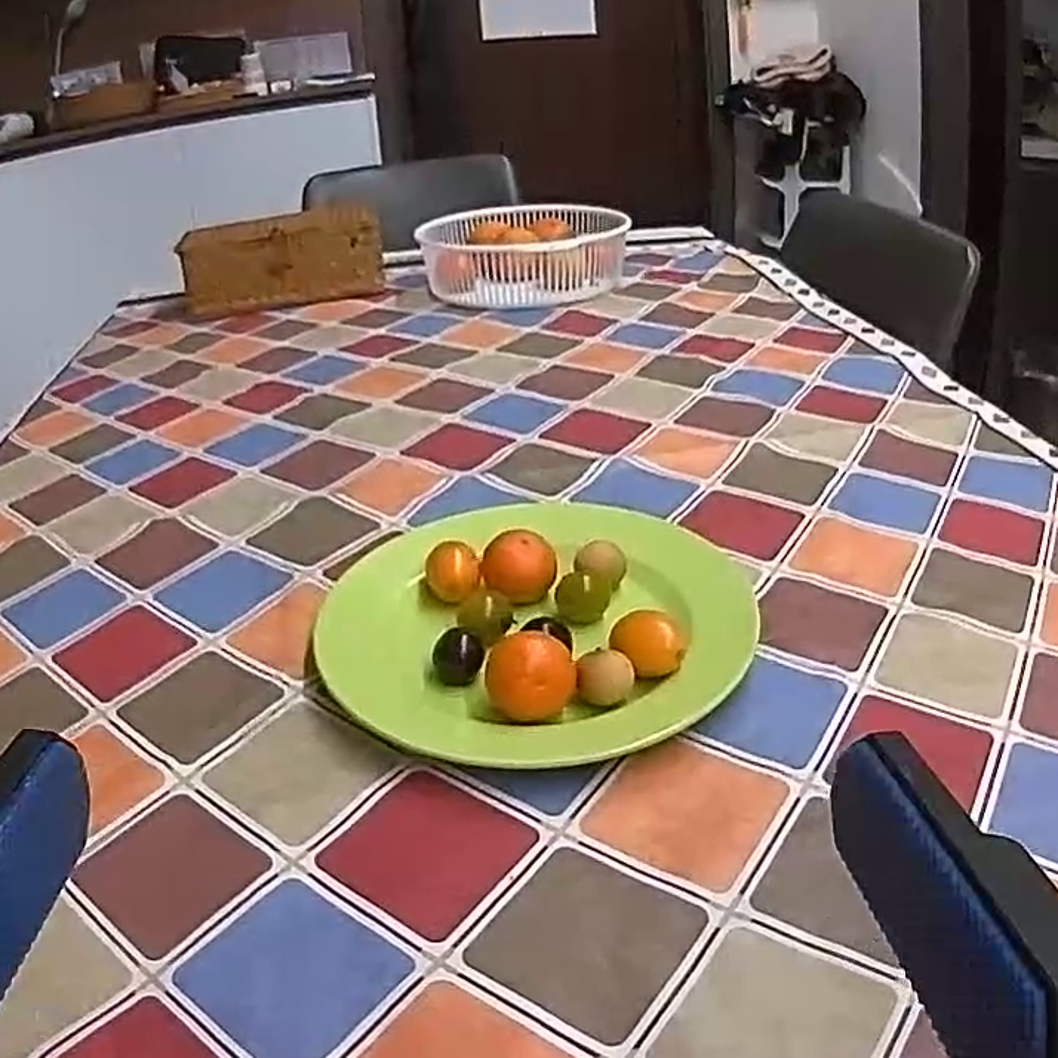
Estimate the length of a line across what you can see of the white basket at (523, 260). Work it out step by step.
True size: about 23.6 cm
Edge pixels: (423, 259), (626, 253)
Size in the image = sqrt((626 - 423)^2 + (259 - 253)^2) = 203 px
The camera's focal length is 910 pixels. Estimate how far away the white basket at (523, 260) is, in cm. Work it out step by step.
Distance from the camera = focal length * true size / size in the image = 910 * 23.6 / 203 = 105.8 cm
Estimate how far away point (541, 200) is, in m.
2.567
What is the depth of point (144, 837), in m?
0.351
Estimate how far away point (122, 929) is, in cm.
30.6
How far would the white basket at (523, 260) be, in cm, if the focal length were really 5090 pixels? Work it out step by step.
Distance from the camera = focal length * true size / size in the image = 5090 * 23.6 / 203 = 591.7 cm
